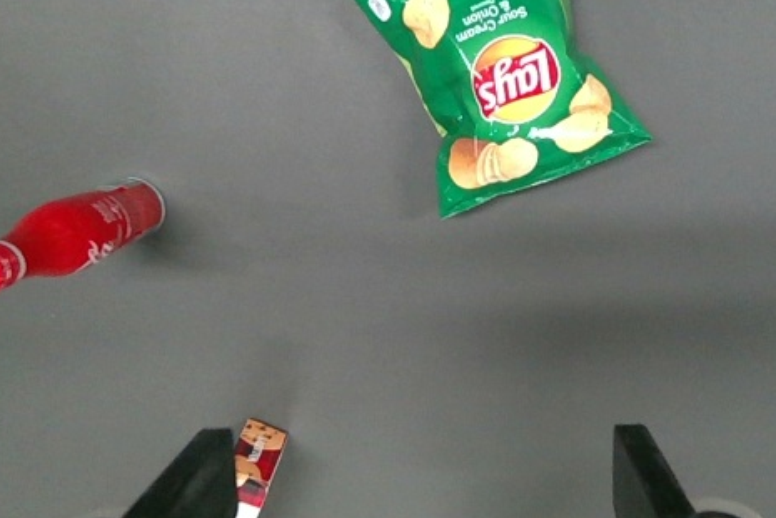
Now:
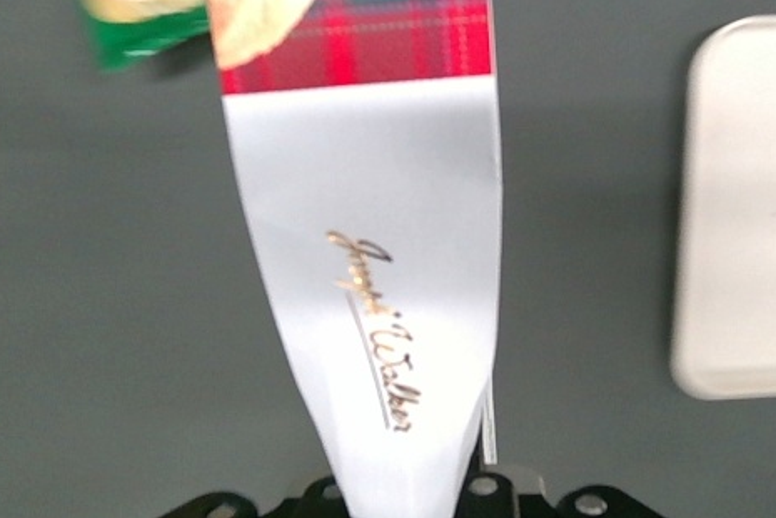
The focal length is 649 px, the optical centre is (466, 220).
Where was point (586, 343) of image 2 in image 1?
[757, 414]
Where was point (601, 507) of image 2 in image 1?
on the gripper
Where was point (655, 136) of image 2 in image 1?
out of view
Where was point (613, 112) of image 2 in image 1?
out of view
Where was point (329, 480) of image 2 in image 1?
on the gripper
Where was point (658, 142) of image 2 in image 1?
out of view
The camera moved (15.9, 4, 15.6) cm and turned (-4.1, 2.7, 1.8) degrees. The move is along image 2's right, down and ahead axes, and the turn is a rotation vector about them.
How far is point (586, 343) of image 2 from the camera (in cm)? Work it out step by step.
Match in image 1: (757, 414)
Lens distortion: small
Without the rotation = (757, 414) rotated by (4.1, -2.7, -1.8) degrees = (721, 353)
Shift in x = 721 − 586 = 135 px
Pixels from centre = 721 − 466 = 255 px
Depth = (focal length × move right − pixels from centre × move ahead) / shift = (649 × 15.9 − 255 × 15.6) / 135 = (10319.1 − 3978) / 135 = 6341.1 / 135 = 47.0 cm
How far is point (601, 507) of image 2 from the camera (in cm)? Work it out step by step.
Match in image 1: it moves with the camera, so can't triangulate
Depth ≈ 10.6 cm
